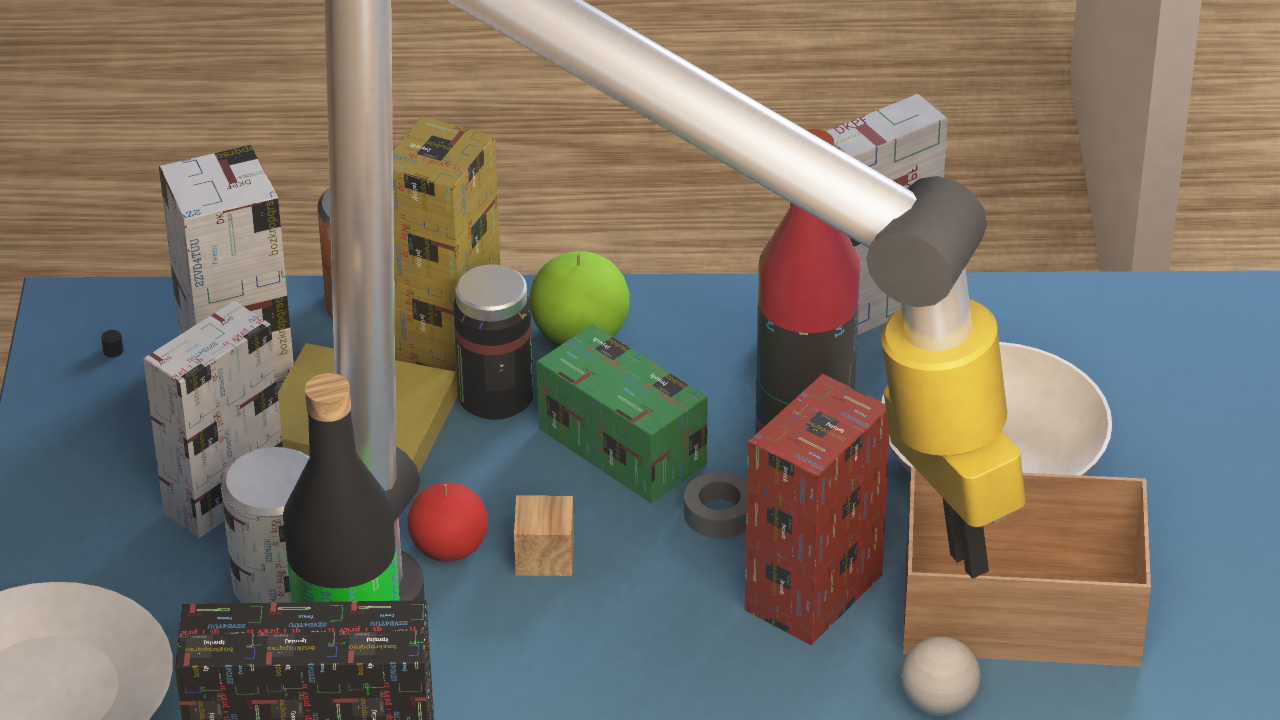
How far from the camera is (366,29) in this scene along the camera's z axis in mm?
2242

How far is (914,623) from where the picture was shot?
2.565 metres

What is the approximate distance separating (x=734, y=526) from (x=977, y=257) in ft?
4.885

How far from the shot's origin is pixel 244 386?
264.0 cm

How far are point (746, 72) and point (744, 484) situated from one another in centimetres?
174.9

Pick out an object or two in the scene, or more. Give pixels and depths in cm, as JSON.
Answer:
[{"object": "box", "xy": [622, 413], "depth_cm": 268.1}]

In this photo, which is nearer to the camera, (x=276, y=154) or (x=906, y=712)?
(x=906, y=712)

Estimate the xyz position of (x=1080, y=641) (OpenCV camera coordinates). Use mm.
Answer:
(321, 205, 2563)

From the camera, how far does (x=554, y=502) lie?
2650 mm

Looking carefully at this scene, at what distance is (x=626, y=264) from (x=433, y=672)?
157.0 cm

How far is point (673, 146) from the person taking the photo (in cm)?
427.3

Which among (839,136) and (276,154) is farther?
(276,154)

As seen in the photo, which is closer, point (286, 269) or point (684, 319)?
point (684, 319)

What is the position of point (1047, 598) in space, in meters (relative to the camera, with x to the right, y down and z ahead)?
(0.294, 0.172, 2.538)

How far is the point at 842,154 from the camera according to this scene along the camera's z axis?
2153mm

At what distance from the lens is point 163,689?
2536mm

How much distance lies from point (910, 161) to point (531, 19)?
0.669m

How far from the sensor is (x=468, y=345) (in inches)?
107.62
